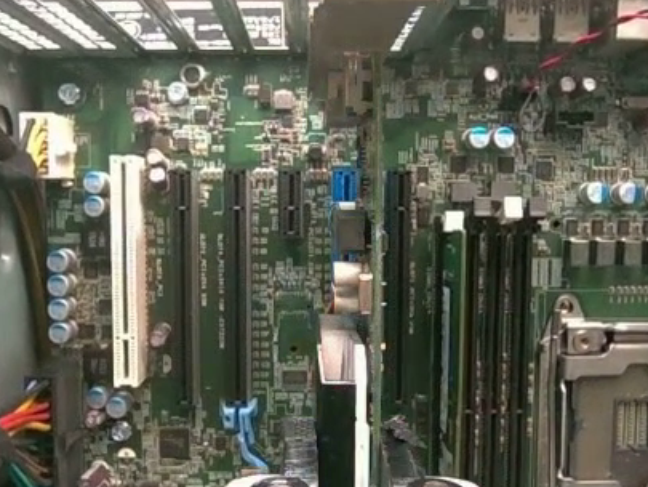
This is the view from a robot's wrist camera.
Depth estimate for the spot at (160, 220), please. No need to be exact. 0.24 meters.
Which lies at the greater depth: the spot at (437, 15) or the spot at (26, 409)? The spot at (26, 409).
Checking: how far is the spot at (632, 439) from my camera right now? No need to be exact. 0.25 meters.
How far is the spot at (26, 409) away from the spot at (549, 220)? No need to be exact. 0.20 meters.
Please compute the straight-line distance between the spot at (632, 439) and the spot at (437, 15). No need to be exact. 0.18 meters.
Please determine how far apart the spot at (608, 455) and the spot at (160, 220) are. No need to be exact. 0.20 meters.
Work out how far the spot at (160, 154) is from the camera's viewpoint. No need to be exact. 0.23 meters.
